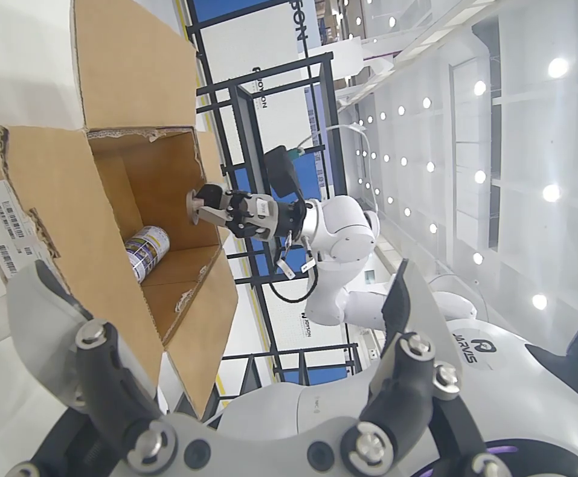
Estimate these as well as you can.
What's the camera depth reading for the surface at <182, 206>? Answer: 0.54m
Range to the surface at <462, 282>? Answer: 5.24m
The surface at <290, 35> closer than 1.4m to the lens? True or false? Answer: false
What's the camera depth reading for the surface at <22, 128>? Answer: 0.13m
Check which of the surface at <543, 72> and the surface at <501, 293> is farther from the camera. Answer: the surface at <501, 293>
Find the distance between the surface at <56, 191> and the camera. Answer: 0.15m
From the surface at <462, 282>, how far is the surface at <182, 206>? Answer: 5.76m
